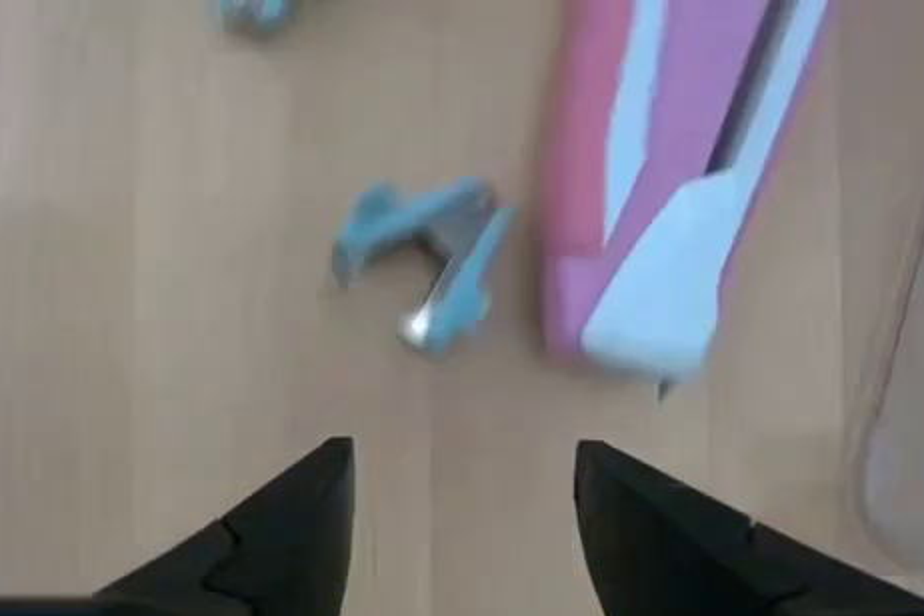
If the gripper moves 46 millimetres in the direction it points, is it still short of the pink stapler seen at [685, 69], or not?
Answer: Yes
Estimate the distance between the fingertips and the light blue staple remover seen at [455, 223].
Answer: 110 millimetres, roughly.
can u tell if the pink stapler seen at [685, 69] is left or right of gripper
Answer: The pink stapler seen at [685, 69]? right.
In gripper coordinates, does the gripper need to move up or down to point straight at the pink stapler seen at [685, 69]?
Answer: You'd move up.
